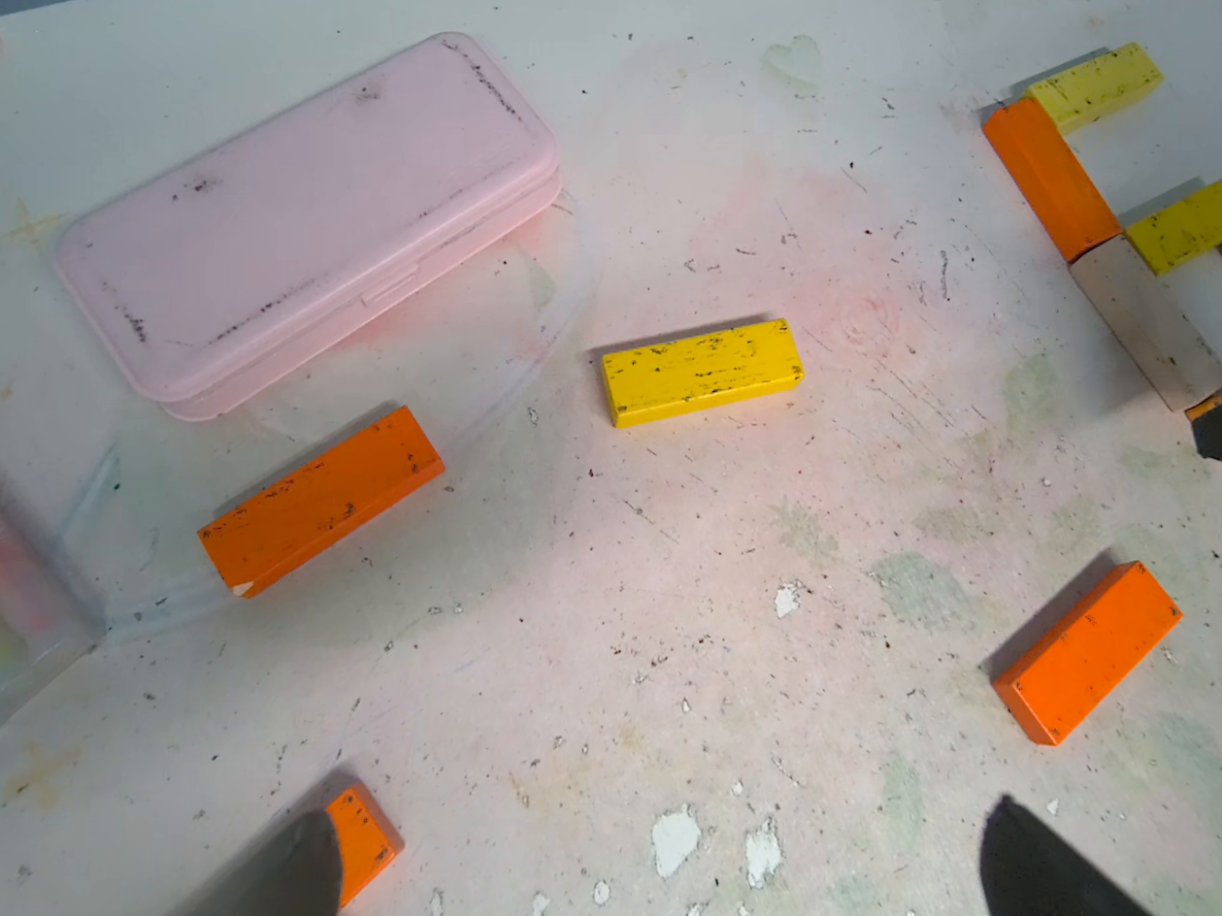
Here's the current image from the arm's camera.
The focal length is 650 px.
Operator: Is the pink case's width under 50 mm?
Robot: No.
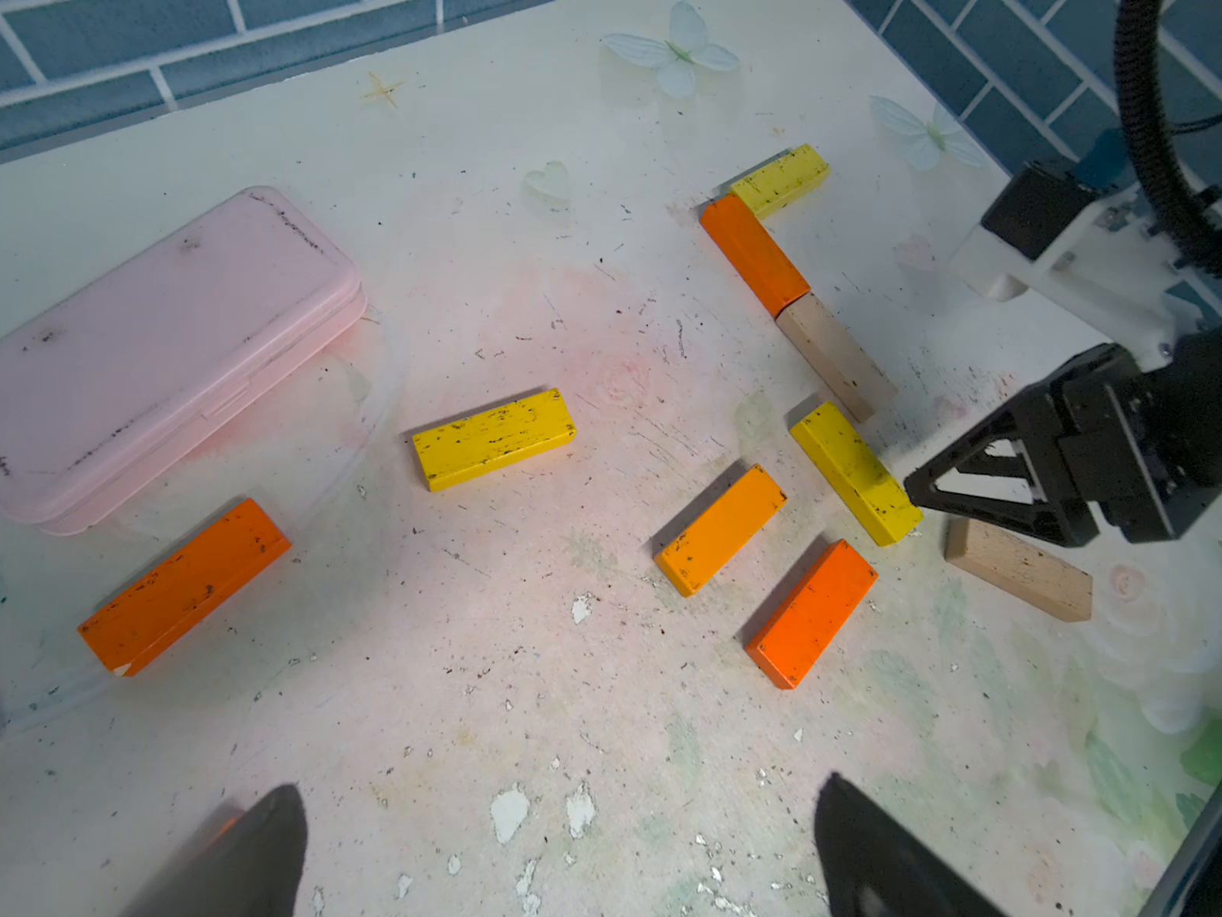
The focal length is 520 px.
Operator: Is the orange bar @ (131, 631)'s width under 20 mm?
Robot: No.
